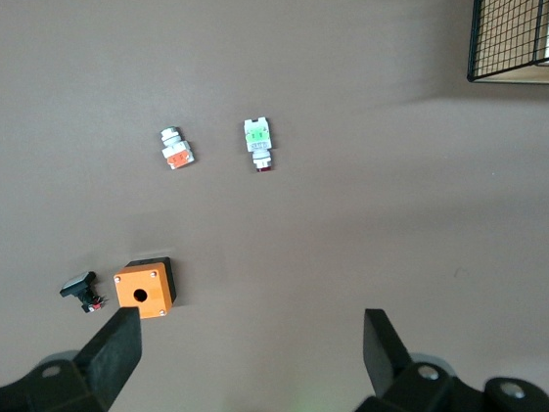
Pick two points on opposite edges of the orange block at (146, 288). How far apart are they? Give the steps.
True size ≈ 8.8 cm
Opposite edges: (117, 293), (174, 285)
Size in the image = √((174 - 117)² + (293 - 285)²) = 58 px
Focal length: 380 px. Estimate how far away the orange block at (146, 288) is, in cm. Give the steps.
Distance = focal length × true size / size in the image = 380 × 8.8 / 58 = 57.7 cm
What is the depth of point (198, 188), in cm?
63.0
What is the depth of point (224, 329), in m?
0.667
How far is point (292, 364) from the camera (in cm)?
67.7
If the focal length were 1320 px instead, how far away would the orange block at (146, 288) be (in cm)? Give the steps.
Distance = focal length × true size / size in the image = 1320 × 8.8 / 58 = 200.3 cm
